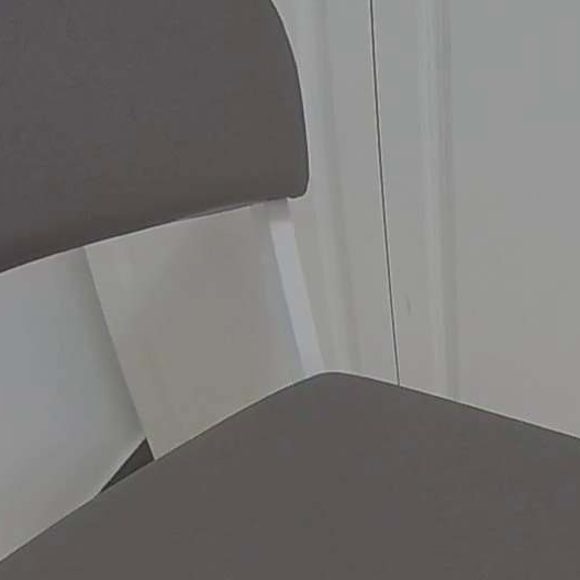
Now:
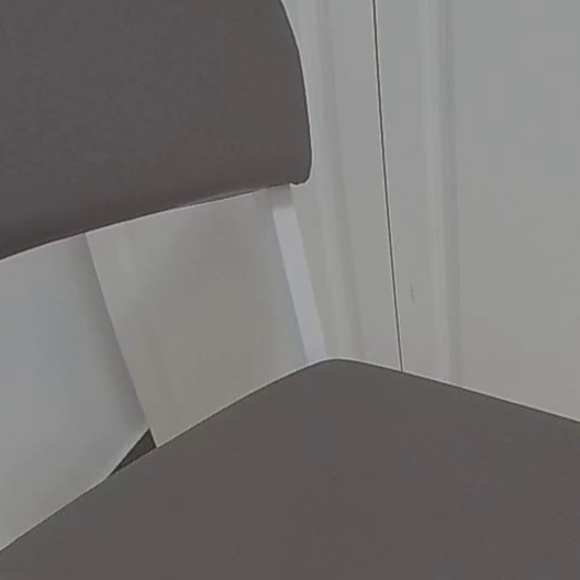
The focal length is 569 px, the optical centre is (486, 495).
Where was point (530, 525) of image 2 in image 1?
[524, 542]
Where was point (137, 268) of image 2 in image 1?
[135, 280]
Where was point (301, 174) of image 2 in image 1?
[298, 187]
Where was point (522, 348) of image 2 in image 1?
[518, 361]
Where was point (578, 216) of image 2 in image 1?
[574, 230]
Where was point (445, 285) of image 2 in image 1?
[442, 297]
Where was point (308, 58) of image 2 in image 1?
[306, 71]
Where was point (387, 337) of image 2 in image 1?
[384, 349]
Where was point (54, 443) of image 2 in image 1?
[51, 452]
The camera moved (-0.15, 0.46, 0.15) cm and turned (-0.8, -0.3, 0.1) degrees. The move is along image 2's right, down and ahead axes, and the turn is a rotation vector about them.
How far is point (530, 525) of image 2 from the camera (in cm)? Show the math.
In image 1: (524, 542)
Lens distortion: small
Corrected for the turn = (524, 542) rotated by (0.8, 0.3, -0.1) degrees = (527, 534)
Parallax in y = 534 - 525 = 9 px, too small to triangulate
Depth by eye: about 31.7 cm
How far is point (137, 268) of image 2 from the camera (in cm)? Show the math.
In image 1: (135, 280)
Lens distortion: too large to triangulate
Depth by eye: about 61.0 cm
